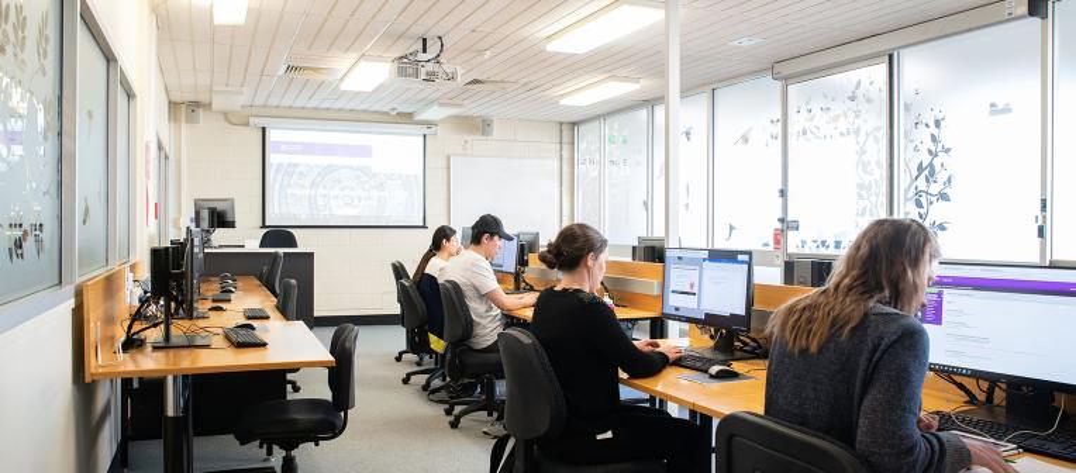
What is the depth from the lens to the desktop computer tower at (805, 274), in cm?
347.1
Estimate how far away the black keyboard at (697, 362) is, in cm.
299.1
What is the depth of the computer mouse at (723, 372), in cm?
278.3
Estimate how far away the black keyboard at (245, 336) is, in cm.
328.9
